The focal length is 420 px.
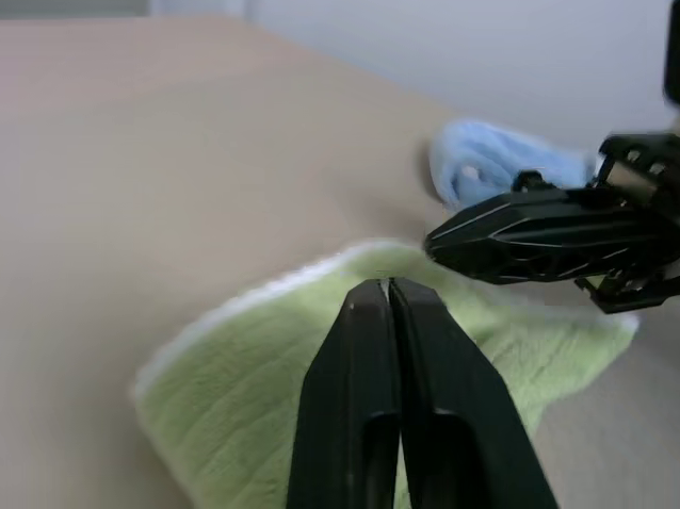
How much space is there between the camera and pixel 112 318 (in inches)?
6.88

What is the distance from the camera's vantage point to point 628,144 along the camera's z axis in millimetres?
154

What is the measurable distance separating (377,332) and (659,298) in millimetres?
146

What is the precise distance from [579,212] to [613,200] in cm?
2.5

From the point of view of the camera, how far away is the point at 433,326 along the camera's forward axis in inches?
2.85

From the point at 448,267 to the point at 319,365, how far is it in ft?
0.274

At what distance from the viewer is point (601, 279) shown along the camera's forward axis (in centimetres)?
15.8

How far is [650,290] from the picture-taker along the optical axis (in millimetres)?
159

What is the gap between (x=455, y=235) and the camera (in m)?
0.136

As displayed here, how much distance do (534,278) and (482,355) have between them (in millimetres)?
86

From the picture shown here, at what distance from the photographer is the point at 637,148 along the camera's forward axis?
0.151m

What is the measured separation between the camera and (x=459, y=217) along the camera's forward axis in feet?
0.469

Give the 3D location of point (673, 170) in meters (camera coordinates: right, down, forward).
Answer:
(0.113, -0.029, 0.141)

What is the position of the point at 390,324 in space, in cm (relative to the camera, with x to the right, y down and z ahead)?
(0.9, 1.2, 7.5)

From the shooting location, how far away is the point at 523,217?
0.435ft

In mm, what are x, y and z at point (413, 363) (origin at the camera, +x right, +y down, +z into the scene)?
(12, 17, 66)
